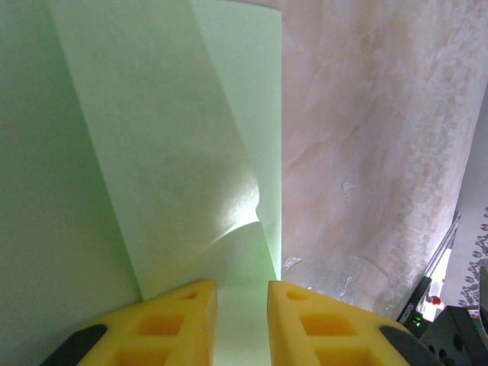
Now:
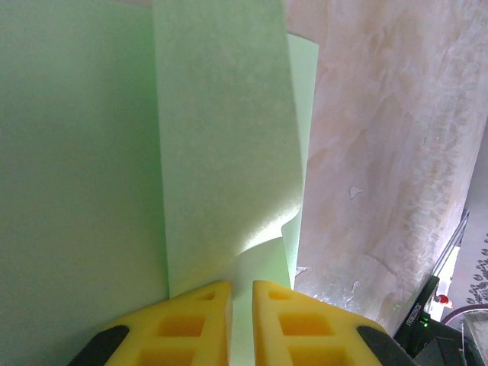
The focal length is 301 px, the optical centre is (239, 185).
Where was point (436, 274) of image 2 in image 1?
[428, 275]
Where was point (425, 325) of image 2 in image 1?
[418, 324]
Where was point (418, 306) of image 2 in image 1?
[411, 305]
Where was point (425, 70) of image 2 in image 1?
[415, 72]
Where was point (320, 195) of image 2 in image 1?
[314, 188]
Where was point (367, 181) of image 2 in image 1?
[360, 177]
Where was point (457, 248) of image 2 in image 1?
[448, 250]
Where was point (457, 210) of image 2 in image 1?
[448, 213]
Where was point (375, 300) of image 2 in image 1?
[368, 297]
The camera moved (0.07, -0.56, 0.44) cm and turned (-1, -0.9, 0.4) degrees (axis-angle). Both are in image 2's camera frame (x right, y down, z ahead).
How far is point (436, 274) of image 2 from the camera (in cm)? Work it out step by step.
Same point in image 1: (428, 275)
Lens distortion: small
With the camera's turn undone = (428, 275) rotated by (1, 0.9, -0.4) degrees = (434, 269)
Disparity in y = 269 - 274 = -5 px, too small to triangulate
Estimated depth: about 44.7 cm
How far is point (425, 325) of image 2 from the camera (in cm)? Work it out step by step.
Same point in image 1: (418, 324)
Lens distortion: small
With the camera's turn undone = (418, 324) rotated by (1, 0.9, -0.4) degrees = (424, 318)
Disparity in y = 318 - 325 = -7 px, too small to triangulate
Estimated depth: about 35.3 cm
